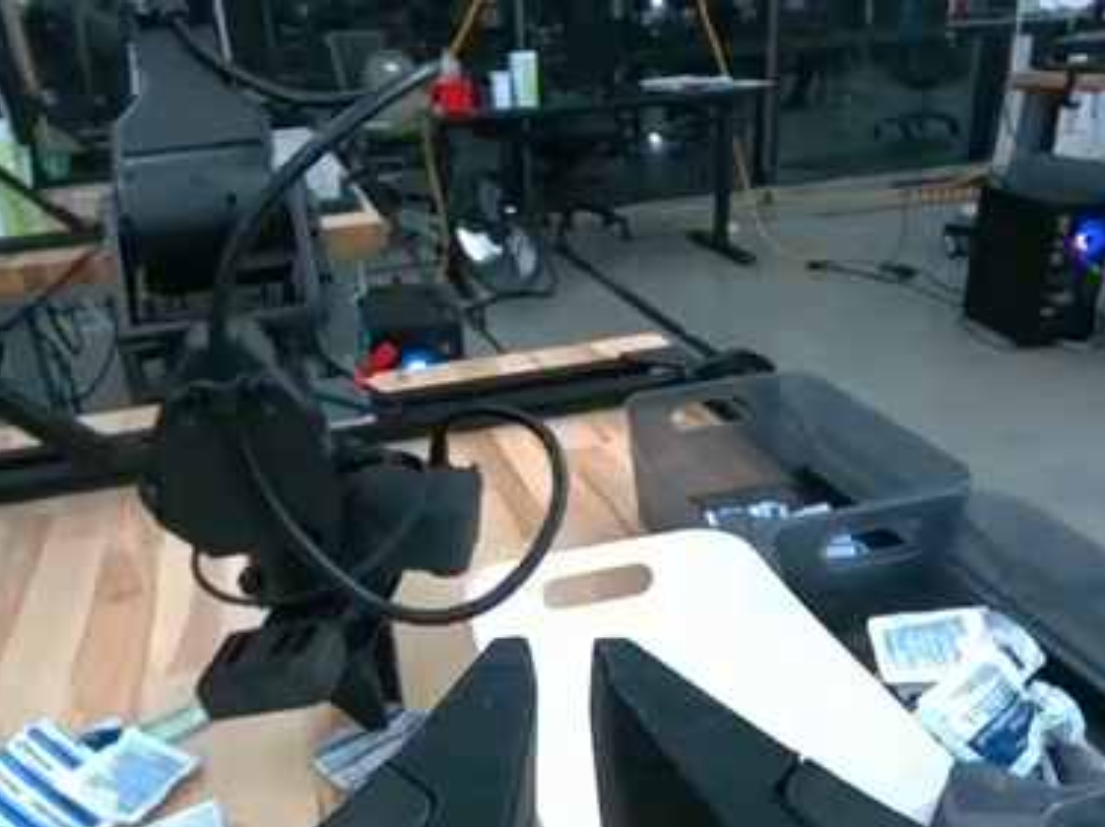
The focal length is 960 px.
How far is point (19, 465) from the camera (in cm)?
78.5
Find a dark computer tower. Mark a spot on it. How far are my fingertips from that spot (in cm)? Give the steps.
Where the fingertips would meet: pixel (585, 694), depth ≈ 10.9 cm
Dark computer tower: pixel (1044, 231), depth ≈ 292.9 cm
Forward = object depth - fingertip depth = 292.9 - 10.9 = 282.0 cm
Right of the fingertips ≈ 169.0 cm
Down from the fingertips ≈ -94.0 cm
Total distance = √(forward² + right² + down²) = √(282.0² + 169.0² + (-94.0)²) = 341.9 cm
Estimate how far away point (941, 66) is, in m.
4.344
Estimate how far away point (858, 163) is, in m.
4.500
